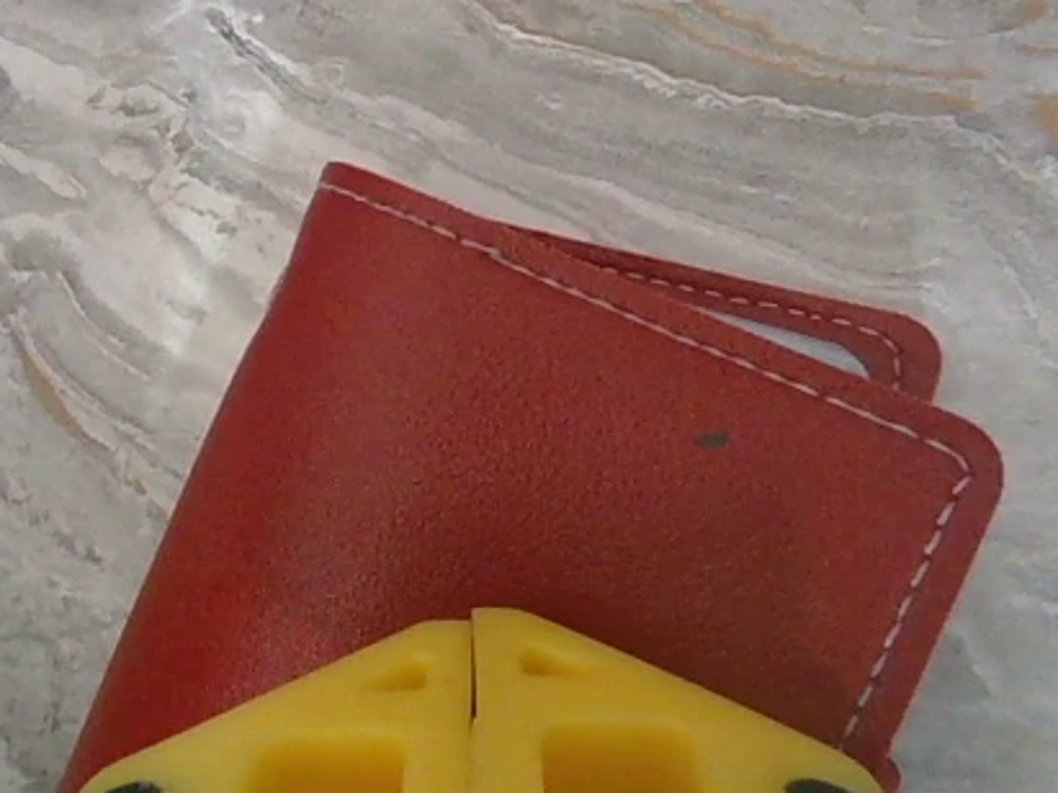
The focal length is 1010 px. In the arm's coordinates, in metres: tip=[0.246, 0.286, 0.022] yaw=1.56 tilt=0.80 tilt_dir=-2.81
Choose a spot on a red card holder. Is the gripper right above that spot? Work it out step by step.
Red card holder: at (588, 451)
Going straight down, the gripper lands at: (496, 670)
Gap right in the image ≈ 0.013 m
Gap up in the image ≈ 0.019 m
Image right, in the arm's axes = (cos(yaw), sin(yaw)) = (cos(1.56), sin(1.56)) = (0.011, 1.000)
Image up, in the arm's axes = (-sin(yaw), cos(yaw)) = (-1.000, 0.011)
Move = gap right · image right + gap up · image up = 0.013 · (0.011, 1.000) + 0.019 · (-1.000, 0.011) = (-0.019, 0.013) m
New position = tip + move = (0.246, 0.286) + (-0.019, 0.013) = (0.227, 0.299) m
Distance to move = √((-0.019)² + 0.013²) = 0.023 m
Lined up (within 0.02 m)? 0.023 ≥ 0.02, so no
